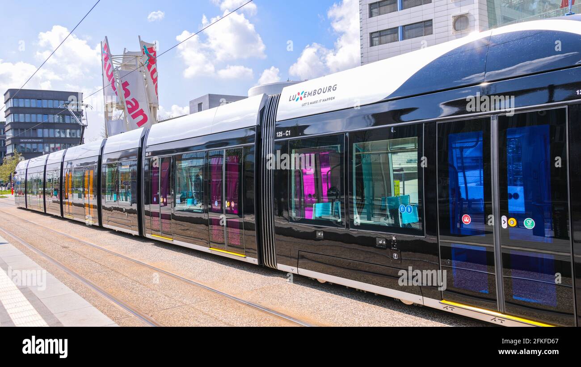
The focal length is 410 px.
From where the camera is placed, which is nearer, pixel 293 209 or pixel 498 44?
pixel 498 44

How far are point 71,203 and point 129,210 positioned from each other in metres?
8.11

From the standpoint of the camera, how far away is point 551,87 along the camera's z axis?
4176mm

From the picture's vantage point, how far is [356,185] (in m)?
6.06

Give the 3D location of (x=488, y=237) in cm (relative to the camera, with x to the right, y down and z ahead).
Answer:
(216, 58, 452)

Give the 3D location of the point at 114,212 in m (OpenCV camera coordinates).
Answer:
(-6.30, 1.04, 14.84)

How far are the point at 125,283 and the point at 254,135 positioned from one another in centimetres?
373

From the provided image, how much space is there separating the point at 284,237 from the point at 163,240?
5589 millimetres

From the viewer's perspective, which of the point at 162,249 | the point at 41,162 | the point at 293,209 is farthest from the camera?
the point at 41,162

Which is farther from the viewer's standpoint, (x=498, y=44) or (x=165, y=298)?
(x=165, y=298)

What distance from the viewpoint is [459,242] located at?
4797 mm

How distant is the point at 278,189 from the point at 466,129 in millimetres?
3610

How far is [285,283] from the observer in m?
7.45

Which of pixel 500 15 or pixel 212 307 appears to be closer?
pixel 212 307

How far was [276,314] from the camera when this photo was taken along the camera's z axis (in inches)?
228

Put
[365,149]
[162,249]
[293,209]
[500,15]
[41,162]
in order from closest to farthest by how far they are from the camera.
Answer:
[365,149]
[293,209]
[162,249]
[41,162]
[500,15]

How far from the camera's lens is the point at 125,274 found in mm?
8586

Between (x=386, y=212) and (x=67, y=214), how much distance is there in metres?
19.5

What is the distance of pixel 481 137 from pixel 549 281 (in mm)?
1639

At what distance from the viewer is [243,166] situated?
8.38 metres

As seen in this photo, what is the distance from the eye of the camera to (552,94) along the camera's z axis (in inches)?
164

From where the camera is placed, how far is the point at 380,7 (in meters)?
39.0
